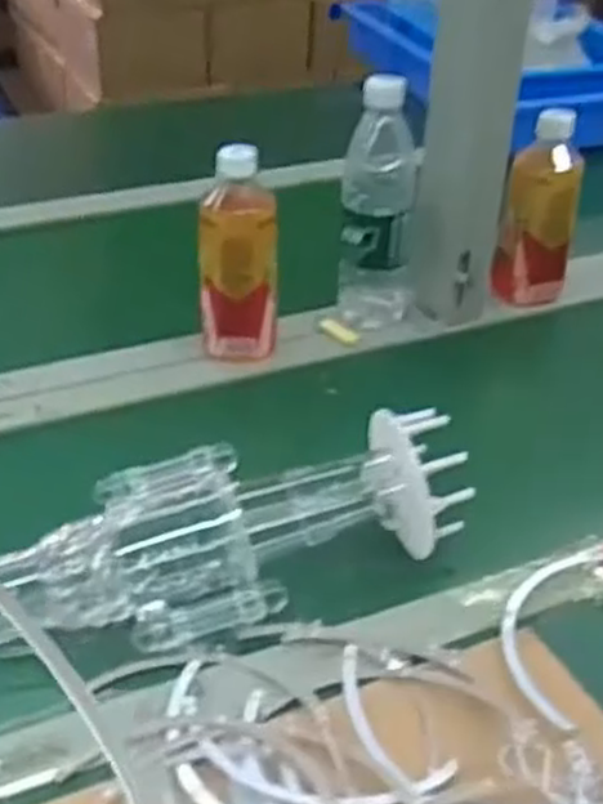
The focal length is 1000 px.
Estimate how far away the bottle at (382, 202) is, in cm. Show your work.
Edge pixels: (382, 73), (366, 331)
Actual size ≈ 23.6 cm
Size in pixels = √((382 − 366)² + (331 − 73)²) = 258 px
Depth = focal length × actual size / size in pixels = 1000 × 23.6 / 258 = 91.5 cm
